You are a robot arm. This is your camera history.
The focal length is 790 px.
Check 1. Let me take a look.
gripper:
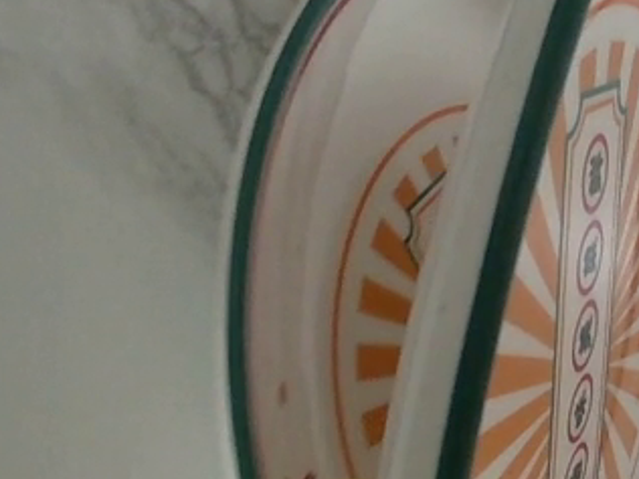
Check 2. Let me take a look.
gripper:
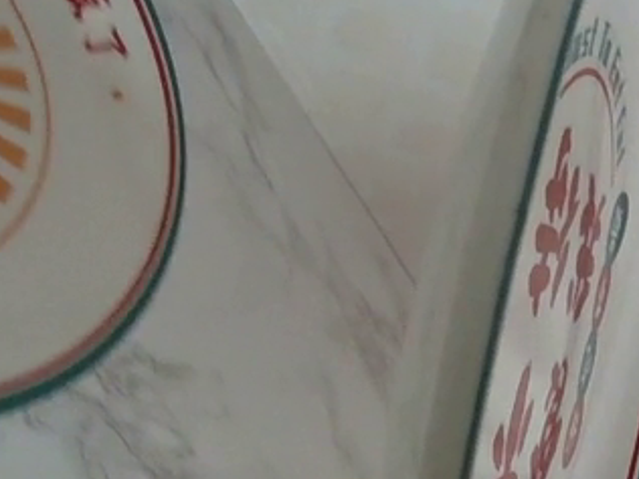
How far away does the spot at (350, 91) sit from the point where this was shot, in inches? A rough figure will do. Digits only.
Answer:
16
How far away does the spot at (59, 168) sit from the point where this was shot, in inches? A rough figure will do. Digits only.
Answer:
10
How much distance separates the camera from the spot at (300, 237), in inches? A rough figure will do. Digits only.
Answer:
15
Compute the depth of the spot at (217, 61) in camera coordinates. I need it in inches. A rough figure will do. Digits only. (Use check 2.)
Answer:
15
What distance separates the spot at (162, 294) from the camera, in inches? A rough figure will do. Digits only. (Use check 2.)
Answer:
12
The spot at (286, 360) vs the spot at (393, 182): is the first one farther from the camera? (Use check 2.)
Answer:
no
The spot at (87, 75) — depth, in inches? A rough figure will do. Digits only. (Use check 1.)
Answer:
5
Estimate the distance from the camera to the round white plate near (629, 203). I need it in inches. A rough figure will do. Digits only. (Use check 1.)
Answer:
6
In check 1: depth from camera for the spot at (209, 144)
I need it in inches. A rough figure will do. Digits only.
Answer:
6
